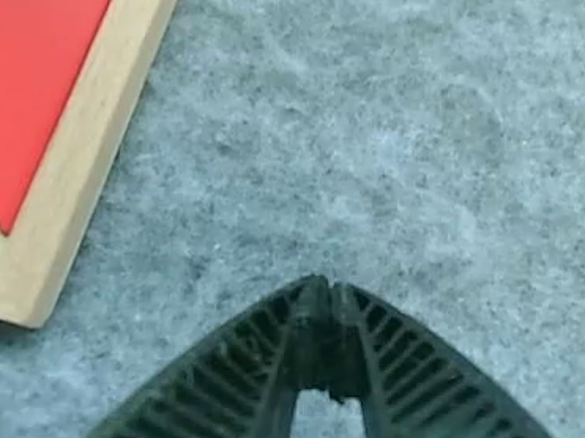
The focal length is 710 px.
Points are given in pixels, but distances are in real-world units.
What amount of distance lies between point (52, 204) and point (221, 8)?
5.6cm

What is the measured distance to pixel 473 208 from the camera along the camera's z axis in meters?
0.148

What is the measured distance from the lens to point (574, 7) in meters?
0.152

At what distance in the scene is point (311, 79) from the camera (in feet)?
0.511

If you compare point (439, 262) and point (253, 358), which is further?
point (439, 262)

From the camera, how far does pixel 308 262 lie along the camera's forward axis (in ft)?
0.490

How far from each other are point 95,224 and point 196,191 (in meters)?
0.022

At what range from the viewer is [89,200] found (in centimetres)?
15.0

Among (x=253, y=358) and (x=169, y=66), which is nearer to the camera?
(x=253, y=358)

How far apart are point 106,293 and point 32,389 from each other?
0.022m

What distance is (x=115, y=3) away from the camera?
0.504ft

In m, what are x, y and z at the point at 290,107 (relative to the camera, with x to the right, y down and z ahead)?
(0.000, -0.024, 0.155)

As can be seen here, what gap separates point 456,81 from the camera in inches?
6.00

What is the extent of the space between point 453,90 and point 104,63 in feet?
0.243

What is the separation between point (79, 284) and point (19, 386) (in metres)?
0.022

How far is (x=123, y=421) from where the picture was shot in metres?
0.094

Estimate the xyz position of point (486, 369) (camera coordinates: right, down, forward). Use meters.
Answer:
(0.039, 0.031, 0.143)

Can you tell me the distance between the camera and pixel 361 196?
0.494 ft

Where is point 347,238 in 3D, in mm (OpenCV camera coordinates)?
(12, 4, 149)

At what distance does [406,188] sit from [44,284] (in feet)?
0.242

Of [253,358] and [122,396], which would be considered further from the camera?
[122,396]
